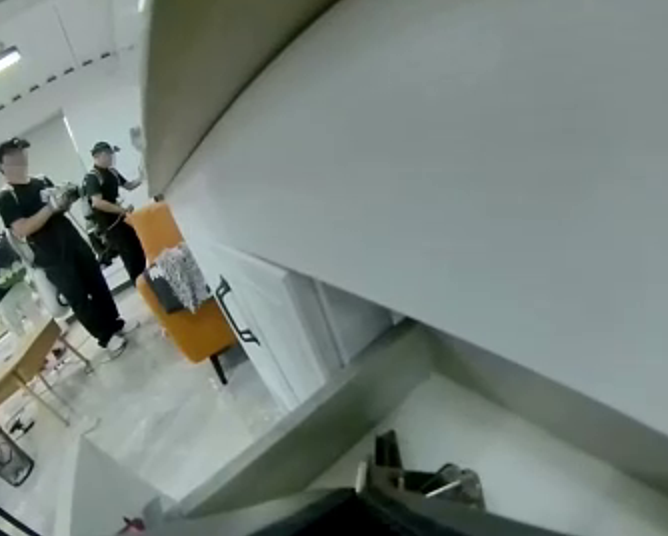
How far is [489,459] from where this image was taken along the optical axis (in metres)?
0.150

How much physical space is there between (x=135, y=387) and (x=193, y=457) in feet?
2.495

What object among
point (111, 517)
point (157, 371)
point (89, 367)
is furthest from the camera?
point (89, 367)

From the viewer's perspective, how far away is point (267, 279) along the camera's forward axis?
22.0 cm

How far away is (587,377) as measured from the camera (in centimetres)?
4.7

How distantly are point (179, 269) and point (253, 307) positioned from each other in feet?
2.399

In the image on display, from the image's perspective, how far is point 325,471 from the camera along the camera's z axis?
183mm

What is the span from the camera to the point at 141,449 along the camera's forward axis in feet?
3.110

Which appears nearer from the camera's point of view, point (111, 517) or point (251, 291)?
point (111, 517)

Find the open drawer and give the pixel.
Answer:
[601, 479]

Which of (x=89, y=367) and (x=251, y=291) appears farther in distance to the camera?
(x=89, y=367)

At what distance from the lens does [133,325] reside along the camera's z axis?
2.175m

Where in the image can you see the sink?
(579,159)

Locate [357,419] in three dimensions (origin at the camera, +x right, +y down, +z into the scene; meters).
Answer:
(0.015, 0.104, 0.191)

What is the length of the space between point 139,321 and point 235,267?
240.3 centimetres

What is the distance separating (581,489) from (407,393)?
5.44 inches

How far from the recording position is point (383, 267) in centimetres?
9.6

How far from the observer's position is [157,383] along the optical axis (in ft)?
4.357

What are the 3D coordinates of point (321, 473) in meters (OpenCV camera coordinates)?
(-0.012, 0.143, 0.181)
